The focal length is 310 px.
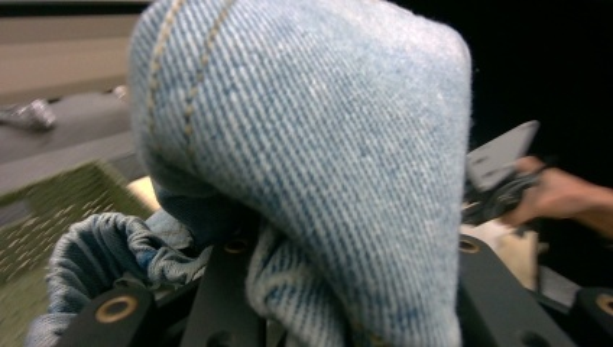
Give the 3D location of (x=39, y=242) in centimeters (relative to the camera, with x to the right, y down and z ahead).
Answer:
(-33.3, 8.5, 38.8)

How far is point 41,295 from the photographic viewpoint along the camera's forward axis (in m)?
0.362

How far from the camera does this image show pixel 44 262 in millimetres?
396

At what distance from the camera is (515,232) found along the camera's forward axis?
58.1 cm

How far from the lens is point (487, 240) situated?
1.788ft

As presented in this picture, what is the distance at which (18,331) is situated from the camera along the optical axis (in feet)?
1.081

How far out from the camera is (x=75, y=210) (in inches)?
16.30

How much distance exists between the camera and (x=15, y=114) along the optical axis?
1853 millimetres

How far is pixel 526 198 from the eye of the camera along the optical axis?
419 mm

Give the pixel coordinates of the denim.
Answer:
(311, 180)

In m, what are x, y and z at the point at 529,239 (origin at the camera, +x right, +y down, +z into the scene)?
(0.409, 0.120, 0.570)
